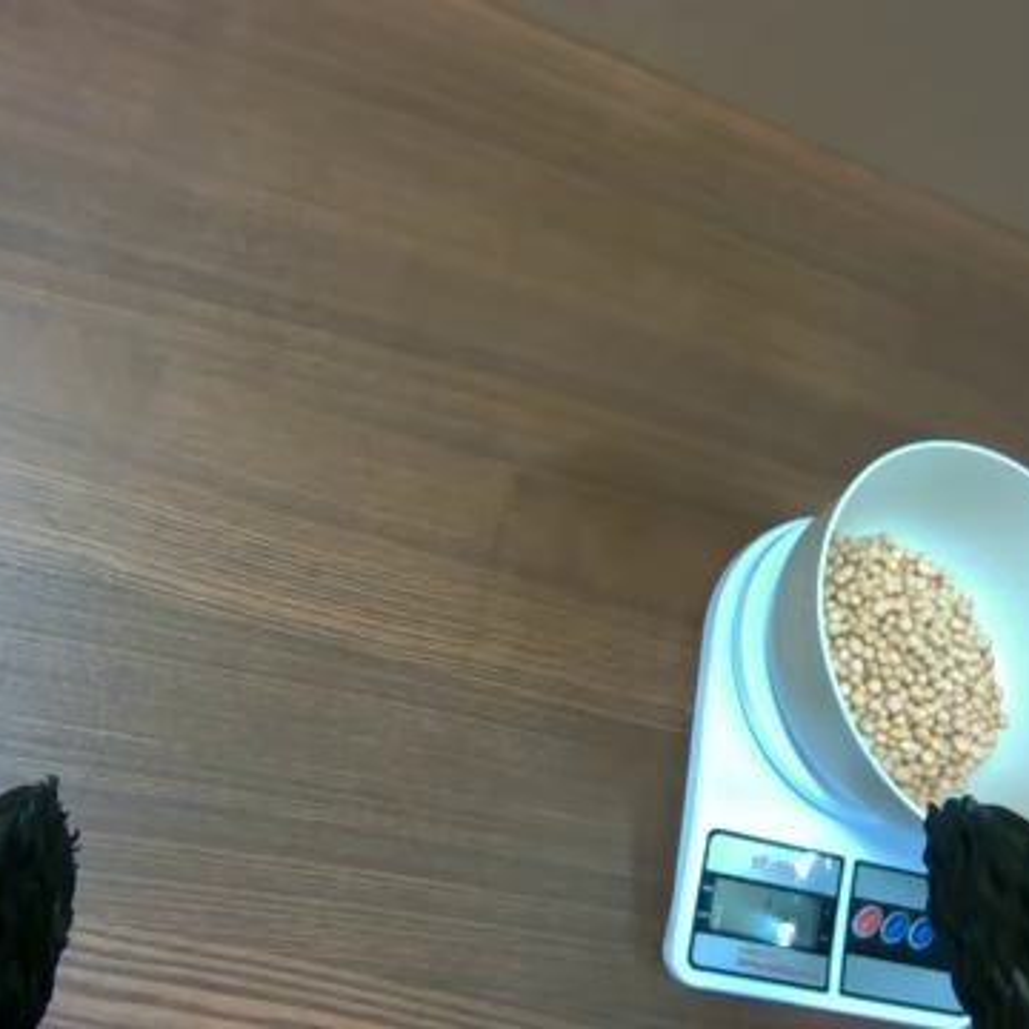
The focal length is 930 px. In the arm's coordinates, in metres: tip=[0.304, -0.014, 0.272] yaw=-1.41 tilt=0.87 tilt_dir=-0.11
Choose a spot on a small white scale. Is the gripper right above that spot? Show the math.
Small white scale: pixel (796, 924)
Spot straight below the gripper: (289, 865)
Error right in the picture ≈ 0.208 m
Error up in the picture ≈ -0.022 m
Picture right, in the arm's axes = (cos(yaw), sin(yaw)) = (cos(-1.41), sin(-1.41)) = (0.160, -0.987)
Picture up, in the arm's axes = (-sin(yaw), cos(yaw)) = (0.987, 0.160)
Move = error right * picture right + error up * picture up = 0.208 * (0.160, -0.987) + (-0.022) * (0.987, 0.160) = (0.012, -0.209) m
New position = tip + move = (0.304, -0.014) + (0.012, -0.209) = (0.316, -0.223) m
Length of the move = sqrt(0.012^2 + (-0.209)^2) = 0.209 m
Lined up (within 0.02 m)? 0.209 >= 0.02, so no
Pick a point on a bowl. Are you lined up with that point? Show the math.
Bowl: pixel (961, 504)
Spot straight below the gripper: (289, 865)
Error right in the picture ≈ 0.273 m
Error up in the picture ≈ 0.154 m
Picture right, in the arm's axes = (cos(yaw), sin(yaw)) = (cos(-1.41), sin(-1.41)) = (0.160, -0.987)
Picture up, in the arm's axes = (-sin(yaw), cos(yaw)) = (0.987, 0.160)
Move = error right * picture right + error up * picture up = 0.273 * (0.160, -0.987) + 0.154 * (0.987, 0.160) = (0.196, -0.245) m
New position = tip + move = (0.304, -0.014) + (0.196, -0.245) = (0.500, -0.259) m
Length of the move = sqrt(0.196^2 + (-0.245)^2) = 0.314 m
Lined up (within 0.02 m)? 0.314 >= 0.02, so no
